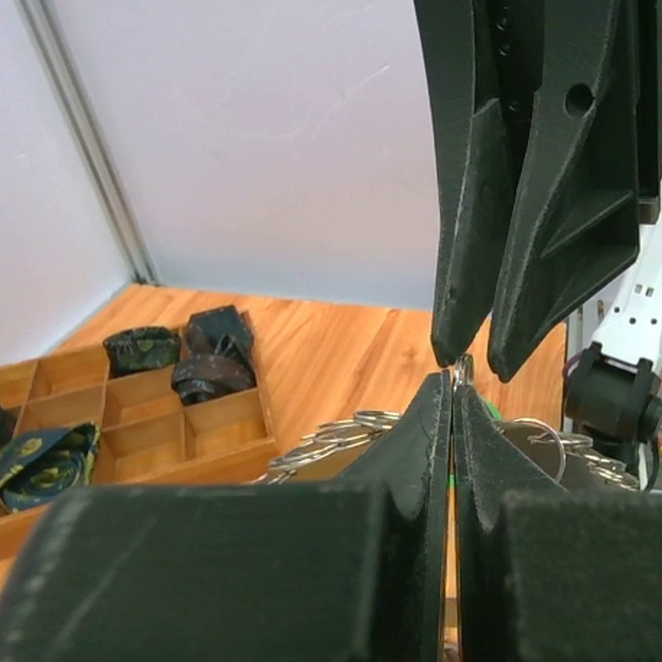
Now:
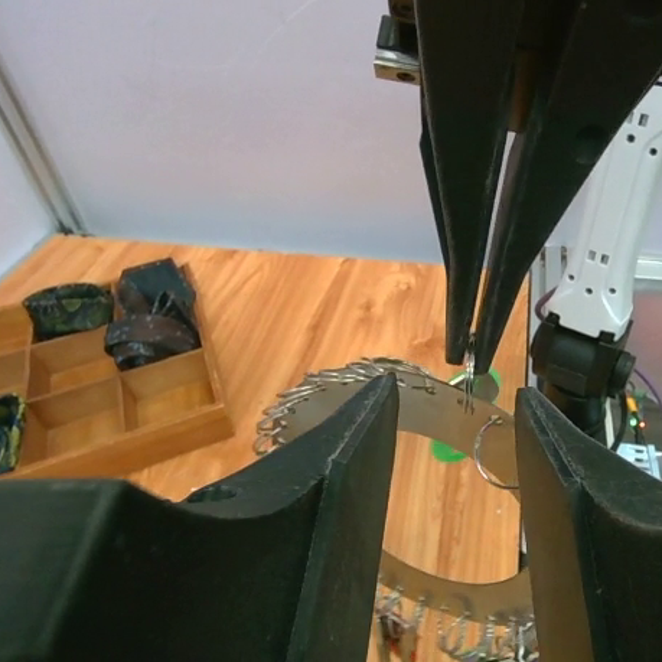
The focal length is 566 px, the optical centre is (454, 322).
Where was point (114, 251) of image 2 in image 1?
[182, 300]
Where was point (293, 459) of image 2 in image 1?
on the gripper
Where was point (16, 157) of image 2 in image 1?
[105, 216]
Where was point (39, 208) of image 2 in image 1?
[120, 260]
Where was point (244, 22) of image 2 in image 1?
[309, 97]
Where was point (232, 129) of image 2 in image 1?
[294, 190]
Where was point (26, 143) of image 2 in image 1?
[115, 204]
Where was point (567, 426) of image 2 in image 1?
on the gripper
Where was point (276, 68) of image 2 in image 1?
[335, 137]
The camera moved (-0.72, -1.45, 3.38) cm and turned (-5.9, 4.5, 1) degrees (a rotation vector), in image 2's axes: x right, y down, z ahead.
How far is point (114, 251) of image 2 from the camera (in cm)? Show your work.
Same point in image 1: (182, 300)
Lens distortion: small
Without the rotation = (182, 300) rotated by (5.9, -4.5, -1) degrees = (121, 244)
Parallax in x = 121 − 114 = 7 px, too small to triangulate
Depth by eye ≈ 80.2 cm
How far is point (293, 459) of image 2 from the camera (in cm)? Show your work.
Same point in image 1: it moves with the camera, so can't triangulate
Depth by eye ≈ 9.0 cm
